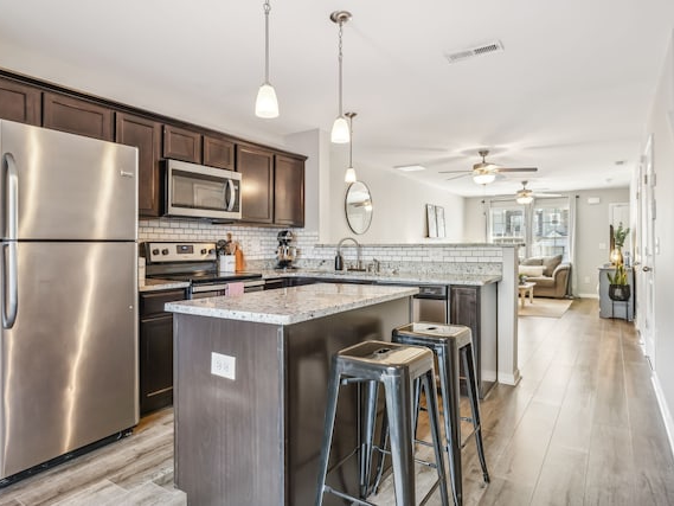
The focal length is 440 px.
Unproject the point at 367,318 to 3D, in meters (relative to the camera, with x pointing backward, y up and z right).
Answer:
(-2.18, -0.32, 0.15)

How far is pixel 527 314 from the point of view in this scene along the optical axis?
7.31 meters

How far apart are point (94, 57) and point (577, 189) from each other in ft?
32.4

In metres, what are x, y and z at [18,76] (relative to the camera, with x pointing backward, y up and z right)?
(-2.52, 1.02, -1.84)

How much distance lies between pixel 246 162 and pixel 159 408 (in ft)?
7.61

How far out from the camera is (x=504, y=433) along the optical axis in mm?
2782

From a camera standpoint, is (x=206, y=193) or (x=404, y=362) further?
(x=206, y=193)

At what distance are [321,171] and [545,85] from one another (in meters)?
2.35

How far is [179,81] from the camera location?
3.50 meters

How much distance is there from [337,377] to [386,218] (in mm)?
6062

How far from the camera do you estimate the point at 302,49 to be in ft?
9.74

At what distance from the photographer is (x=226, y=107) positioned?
4140 millimetres

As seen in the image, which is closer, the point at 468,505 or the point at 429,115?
the point at 468,505

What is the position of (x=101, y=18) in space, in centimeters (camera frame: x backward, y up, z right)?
(-252, 135, -136)

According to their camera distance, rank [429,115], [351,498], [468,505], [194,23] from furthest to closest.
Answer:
[429,115], [194,23], [468,505], [351,498]

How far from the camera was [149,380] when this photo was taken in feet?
9.66

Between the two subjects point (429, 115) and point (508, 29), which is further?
point (429, 115)

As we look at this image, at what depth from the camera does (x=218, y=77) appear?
3.44 metres

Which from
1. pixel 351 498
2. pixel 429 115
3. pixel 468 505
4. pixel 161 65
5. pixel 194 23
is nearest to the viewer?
pixel 351 498

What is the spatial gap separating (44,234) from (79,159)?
45cm

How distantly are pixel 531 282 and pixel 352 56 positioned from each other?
7668 mm

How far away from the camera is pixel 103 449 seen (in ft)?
8.21

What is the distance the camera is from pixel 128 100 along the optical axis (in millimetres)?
3515
